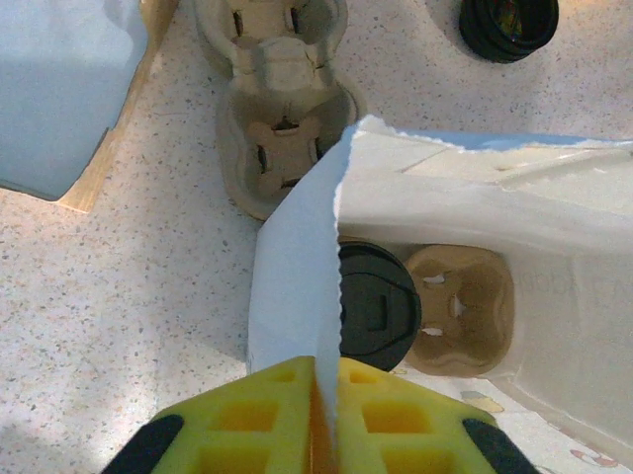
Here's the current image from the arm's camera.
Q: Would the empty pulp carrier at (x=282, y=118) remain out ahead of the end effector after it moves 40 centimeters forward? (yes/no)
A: no
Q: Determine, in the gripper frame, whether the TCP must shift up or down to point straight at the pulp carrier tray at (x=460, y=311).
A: down
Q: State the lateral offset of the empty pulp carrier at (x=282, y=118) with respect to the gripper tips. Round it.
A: 3 centimeters to the left
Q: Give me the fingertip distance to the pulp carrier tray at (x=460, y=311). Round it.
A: around 26 centimeters
